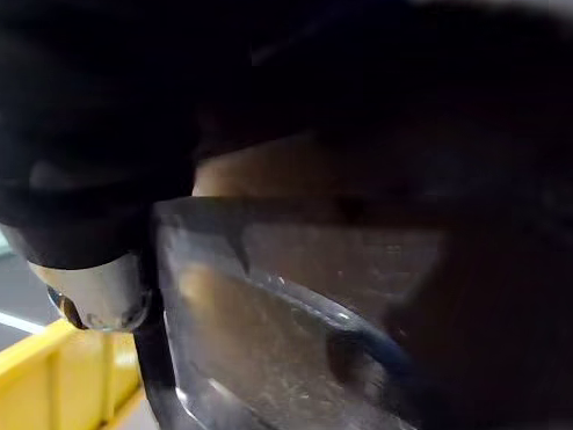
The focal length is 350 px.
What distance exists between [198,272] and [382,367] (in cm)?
4.4

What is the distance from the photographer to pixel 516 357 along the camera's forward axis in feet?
0.17

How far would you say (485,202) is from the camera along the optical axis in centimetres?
5.5

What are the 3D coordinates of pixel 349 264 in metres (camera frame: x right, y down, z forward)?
(0.012, 0.009, 0.064)

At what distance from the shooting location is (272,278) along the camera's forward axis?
7.2cm

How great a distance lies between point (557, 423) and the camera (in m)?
0.05

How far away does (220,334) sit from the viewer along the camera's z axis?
79 mm

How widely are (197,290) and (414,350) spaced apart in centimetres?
4.8

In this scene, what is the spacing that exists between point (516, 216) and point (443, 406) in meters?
0.03

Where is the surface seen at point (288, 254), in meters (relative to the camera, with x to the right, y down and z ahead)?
(0.000, 0.008, 0.070)

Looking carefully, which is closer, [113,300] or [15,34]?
[15,34]

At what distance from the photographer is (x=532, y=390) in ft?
0.17

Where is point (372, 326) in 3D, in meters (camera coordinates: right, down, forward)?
(0.016, 0.020, 0.062)

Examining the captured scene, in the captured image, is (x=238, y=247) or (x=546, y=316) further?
(x=238, y=247)

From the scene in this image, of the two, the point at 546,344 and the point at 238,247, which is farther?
the point at 238,247

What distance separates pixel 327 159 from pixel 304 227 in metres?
0.01

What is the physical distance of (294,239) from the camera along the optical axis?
2.75 inches

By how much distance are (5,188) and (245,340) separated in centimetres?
5.2

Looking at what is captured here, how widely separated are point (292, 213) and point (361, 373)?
33 millimetres

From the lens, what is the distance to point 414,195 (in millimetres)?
61

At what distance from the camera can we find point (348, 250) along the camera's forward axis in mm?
65
